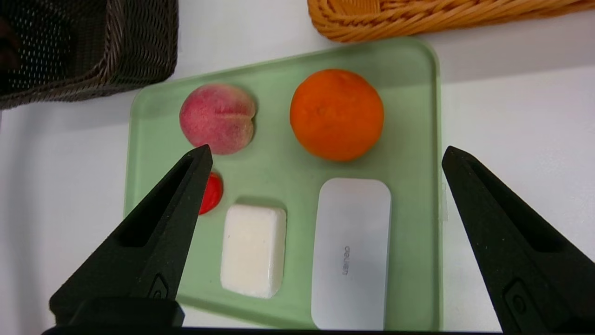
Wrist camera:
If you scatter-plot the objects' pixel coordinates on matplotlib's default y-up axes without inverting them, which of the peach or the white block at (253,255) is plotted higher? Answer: the white block
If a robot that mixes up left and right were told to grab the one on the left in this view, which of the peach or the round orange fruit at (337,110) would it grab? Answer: the round orange fruit
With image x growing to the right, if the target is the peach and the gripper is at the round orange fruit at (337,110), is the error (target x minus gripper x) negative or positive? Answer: negative
